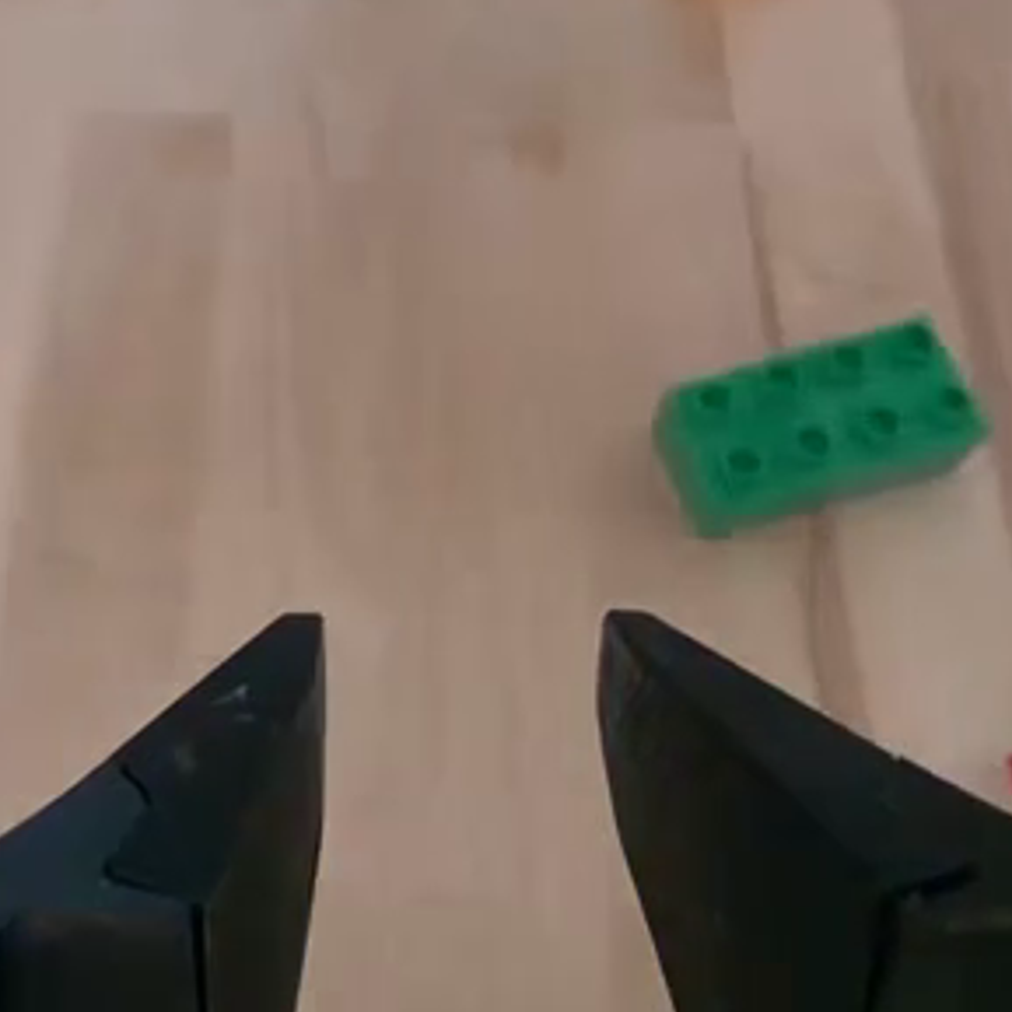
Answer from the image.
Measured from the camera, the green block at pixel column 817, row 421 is 0.249 m away.
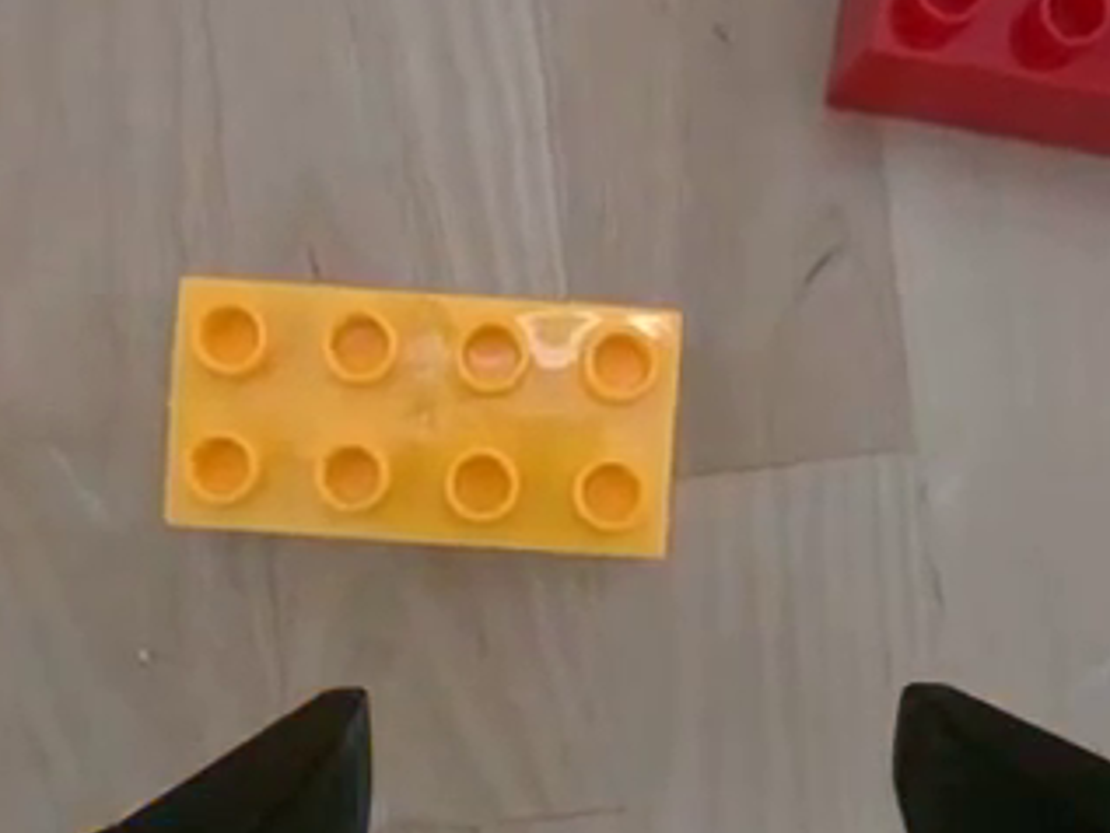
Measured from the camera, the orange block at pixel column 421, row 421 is 0.139 m away.
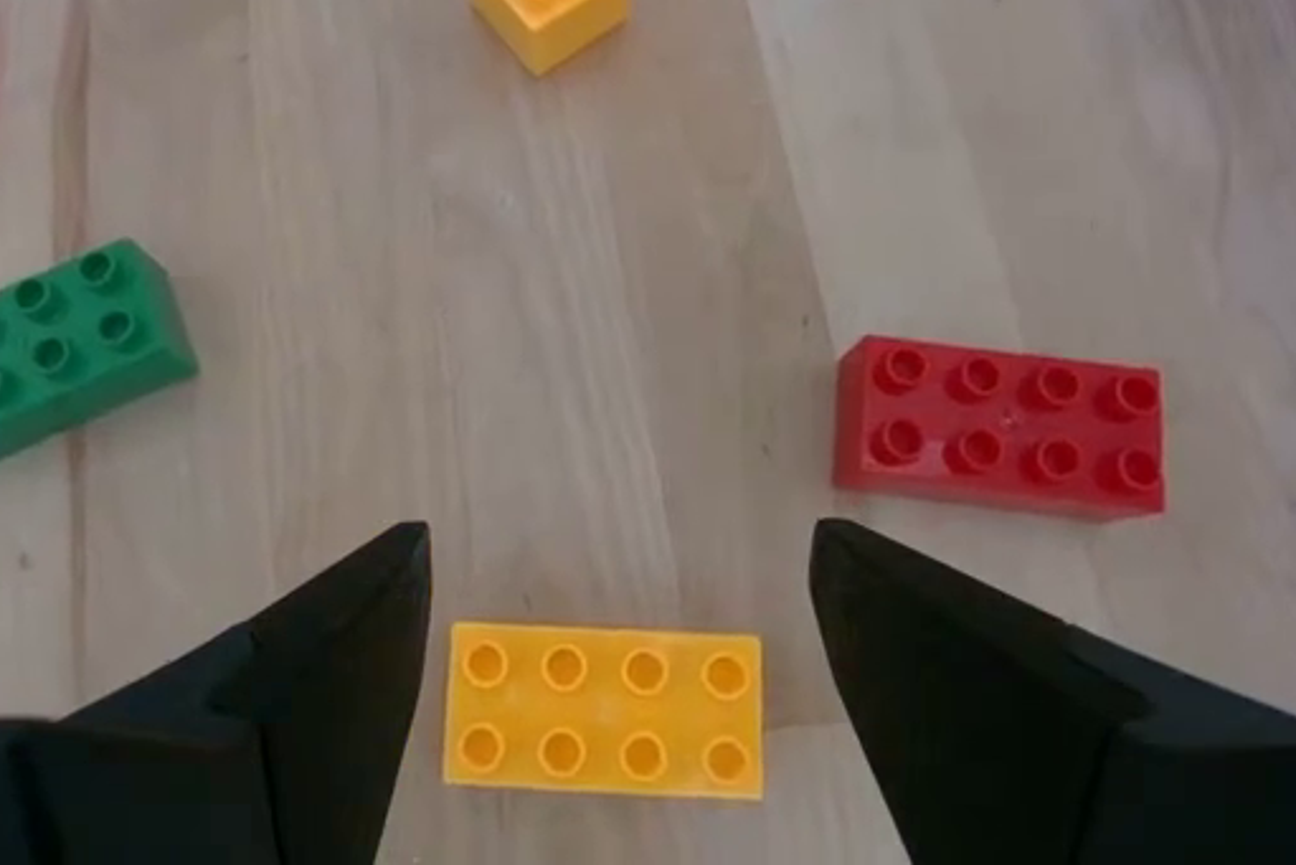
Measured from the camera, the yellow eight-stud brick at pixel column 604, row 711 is 0.162 m away.
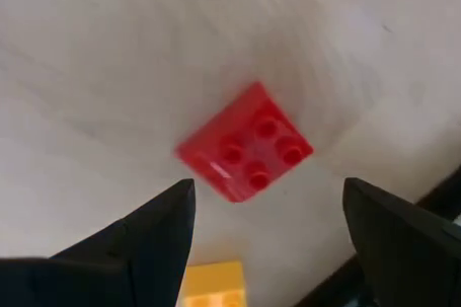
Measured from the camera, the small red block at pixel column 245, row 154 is 0.135 m away.
